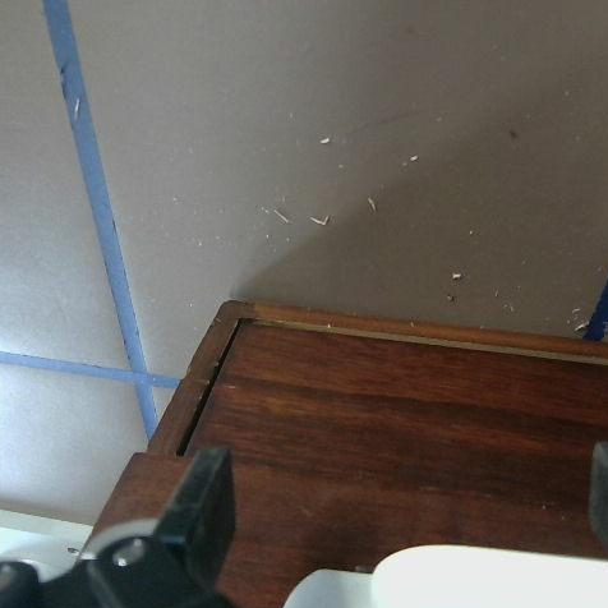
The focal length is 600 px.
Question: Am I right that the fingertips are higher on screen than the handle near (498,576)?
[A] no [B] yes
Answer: [B]

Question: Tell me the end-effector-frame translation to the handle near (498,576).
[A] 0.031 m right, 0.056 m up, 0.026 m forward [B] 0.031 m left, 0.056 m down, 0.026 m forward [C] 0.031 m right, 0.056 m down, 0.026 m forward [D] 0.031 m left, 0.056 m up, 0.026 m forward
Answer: [C]

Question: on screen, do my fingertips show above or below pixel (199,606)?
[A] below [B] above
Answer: [B]

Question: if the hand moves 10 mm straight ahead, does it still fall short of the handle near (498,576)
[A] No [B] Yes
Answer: [B]

